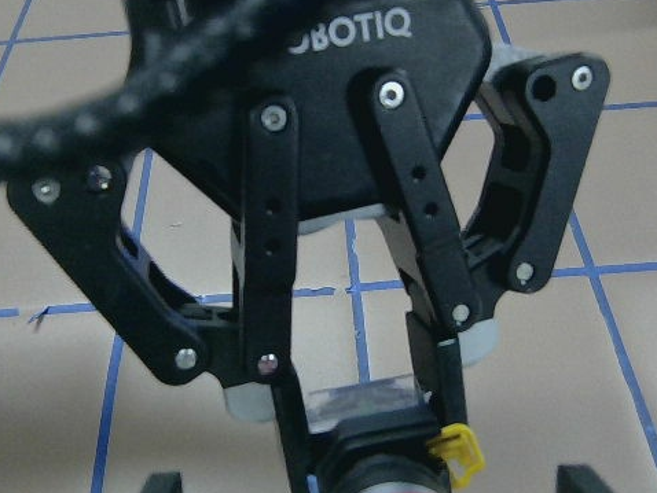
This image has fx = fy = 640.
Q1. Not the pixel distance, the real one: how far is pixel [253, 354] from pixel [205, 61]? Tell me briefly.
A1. Looks like 76 mm.

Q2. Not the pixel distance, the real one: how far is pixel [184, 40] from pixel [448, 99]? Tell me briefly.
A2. Looks like 62 mm.

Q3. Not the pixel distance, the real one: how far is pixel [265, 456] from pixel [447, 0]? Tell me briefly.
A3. Looks like 479 mm.

